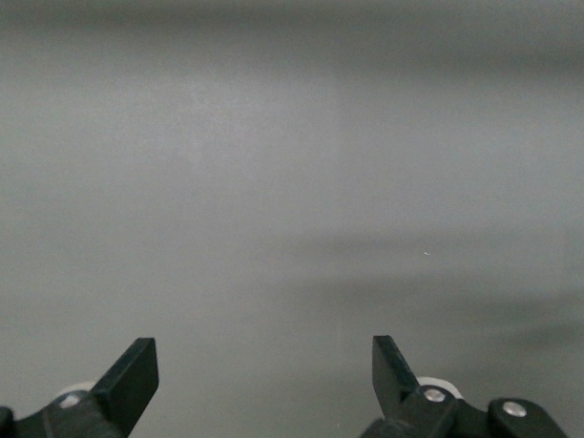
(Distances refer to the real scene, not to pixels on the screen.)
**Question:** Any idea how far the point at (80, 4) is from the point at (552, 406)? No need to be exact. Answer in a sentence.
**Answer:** The Euclidean distance from the point at (80, 4) to the point at (552, 406) measures 97 cm.

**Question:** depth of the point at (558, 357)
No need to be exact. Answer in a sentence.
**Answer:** The point at (558, 357) sits 61 cm from the camera.

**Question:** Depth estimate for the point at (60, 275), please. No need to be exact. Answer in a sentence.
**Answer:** The camera is separated from the point at (60, 275) by 57 cm.

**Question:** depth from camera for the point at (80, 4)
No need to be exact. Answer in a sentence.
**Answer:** Looking through the camera, the point at (80, 4) is about 51 cm away.

